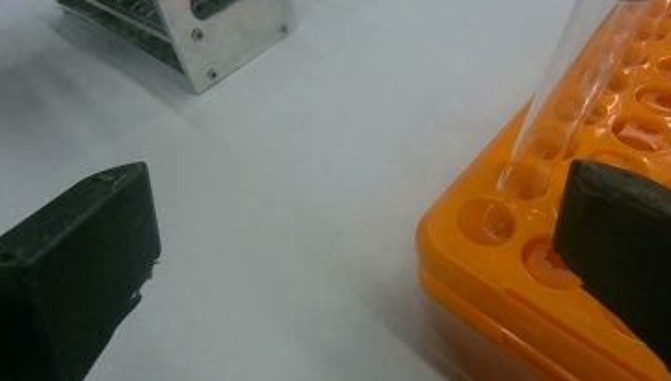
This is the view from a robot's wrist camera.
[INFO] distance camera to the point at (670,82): 16.1cm.
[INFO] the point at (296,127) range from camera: 24.6cm.
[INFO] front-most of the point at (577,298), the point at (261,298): The point at (577,298).
